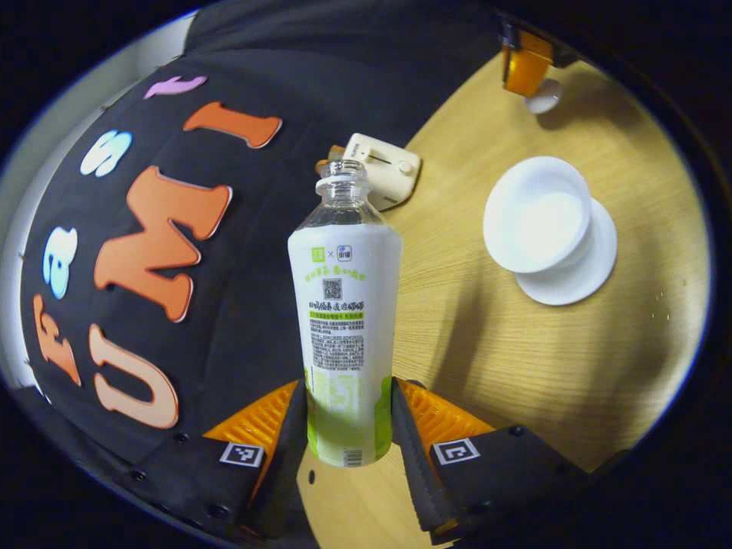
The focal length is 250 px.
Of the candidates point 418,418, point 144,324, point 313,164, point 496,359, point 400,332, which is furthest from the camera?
point 313,164

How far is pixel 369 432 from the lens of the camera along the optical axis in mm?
111

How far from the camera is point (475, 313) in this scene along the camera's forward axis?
229 millimetres

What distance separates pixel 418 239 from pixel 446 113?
39.3 cm

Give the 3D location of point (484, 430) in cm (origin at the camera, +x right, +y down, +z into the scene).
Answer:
(5.1, 7.2, 7.2)

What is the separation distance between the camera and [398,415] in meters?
0.10

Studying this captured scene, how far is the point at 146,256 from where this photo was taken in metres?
0.43

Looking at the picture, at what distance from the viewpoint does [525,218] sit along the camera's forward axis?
0.483 feet

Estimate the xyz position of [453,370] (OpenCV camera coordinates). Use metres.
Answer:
(0.091, 0.110, 0.220)

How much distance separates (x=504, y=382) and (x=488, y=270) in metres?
0.13

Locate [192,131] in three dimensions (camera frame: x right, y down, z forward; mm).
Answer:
(-527, -520, 488)

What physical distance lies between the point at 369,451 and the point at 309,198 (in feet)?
2.22

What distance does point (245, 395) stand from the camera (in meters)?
0.51

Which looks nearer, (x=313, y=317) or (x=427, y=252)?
(x=313, y=317)

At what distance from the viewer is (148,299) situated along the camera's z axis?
42.7 cm

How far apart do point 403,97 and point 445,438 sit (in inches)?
39.95

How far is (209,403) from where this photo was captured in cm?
45.9

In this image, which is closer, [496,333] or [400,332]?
[496,333]

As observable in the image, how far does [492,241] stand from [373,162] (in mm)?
380

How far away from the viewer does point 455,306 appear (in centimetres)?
26.3

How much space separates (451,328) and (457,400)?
3.61 inches

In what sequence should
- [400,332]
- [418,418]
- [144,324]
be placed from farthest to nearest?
[144,324]
[400,332]
[418,418]

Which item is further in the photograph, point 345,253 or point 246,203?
point 246,203
